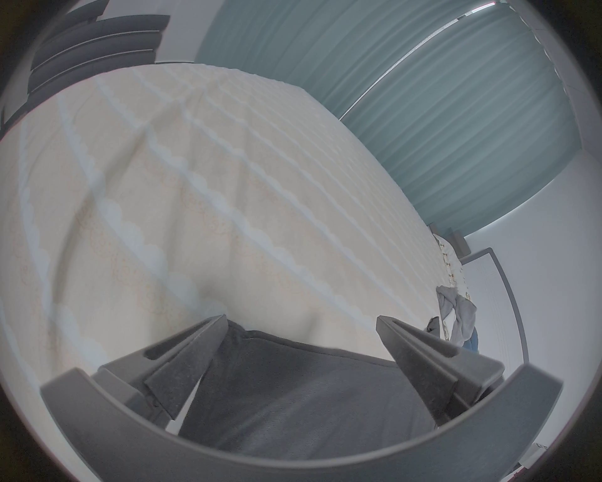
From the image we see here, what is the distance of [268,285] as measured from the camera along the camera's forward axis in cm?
13.7

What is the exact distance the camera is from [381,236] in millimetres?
340

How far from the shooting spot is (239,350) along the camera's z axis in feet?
0.294

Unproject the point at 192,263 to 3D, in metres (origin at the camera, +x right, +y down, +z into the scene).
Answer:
(-0.080, 0.017, 0.107)

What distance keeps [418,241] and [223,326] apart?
0.767m

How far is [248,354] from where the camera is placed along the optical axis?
0.301 ft

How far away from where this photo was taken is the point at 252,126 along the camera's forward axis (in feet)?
0.786

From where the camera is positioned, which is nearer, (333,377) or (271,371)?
(271,371)

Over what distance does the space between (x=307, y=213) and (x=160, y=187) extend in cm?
16.8

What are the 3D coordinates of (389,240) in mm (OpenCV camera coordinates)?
(216, -2, 365)

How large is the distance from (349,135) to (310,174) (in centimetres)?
72.7

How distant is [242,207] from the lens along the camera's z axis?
157 mm

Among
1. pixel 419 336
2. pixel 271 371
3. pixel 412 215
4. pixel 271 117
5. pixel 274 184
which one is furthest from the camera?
pixel 412 215

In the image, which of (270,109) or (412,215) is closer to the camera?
(270,109)

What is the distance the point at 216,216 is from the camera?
13.5cm

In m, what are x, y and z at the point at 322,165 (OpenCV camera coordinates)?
(0.048, -0.158, 0.322)

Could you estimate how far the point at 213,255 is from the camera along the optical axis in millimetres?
119

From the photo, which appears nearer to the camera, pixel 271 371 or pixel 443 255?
pixel 271 371

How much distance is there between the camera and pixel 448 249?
1.021 m

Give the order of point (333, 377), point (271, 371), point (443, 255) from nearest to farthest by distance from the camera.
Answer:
point (271, 371) → point (333, 377) → point (443, 255)

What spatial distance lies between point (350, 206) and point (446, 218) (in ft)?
5.473

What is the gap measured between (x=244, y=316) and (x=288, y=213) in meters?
0.123

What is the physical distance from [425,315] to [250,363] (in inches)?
17.44
